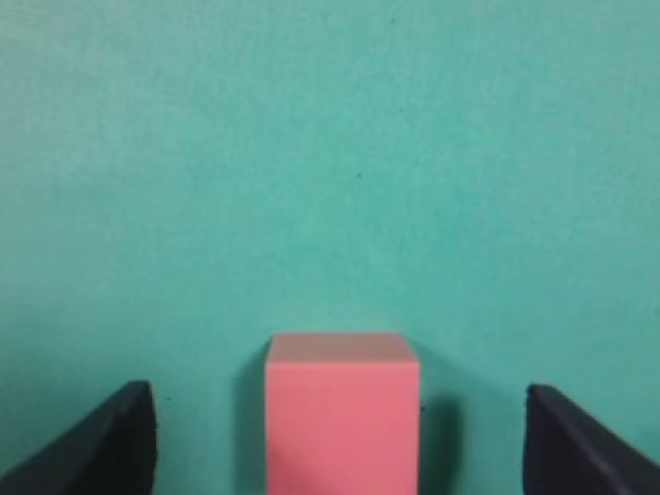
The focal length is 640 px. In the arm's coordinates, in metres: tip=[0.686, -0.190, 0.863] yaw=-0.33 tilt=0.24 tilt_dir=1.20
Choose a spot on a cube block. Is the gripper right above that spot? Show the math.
Cube block: at (340, 420)
Spot straight below the gripper: (333, 342)
Gap right in the picture ≈ 0.002 m
Gap up in the picture ≈ -0.016 m
Picture right, in the arm's axes = (cos(yaw), sin(yaw)) = (cos(-0.33), sin(-0.33)) = (0.946, -0.324)
Picture up, in the arm's axes = (-sin(yaw), cos(yaw)) = (0.324, 0.946)
Move = gap right × picture right + gap up × picture up = 0.002 × (0.946, -0.324) + (-0.016) × (0.324, 0.946) = (-0.003, -0.016) m
New position = tip + move = (0.686, -0.190) + (-0.003, -0.016) = (0.683, -0.206) m
Length of the move = √((-0.003)² + (-0.016)²) = 0.016 m
Lined up (within 0.02 m)? 0.016 < 0.02, so yes
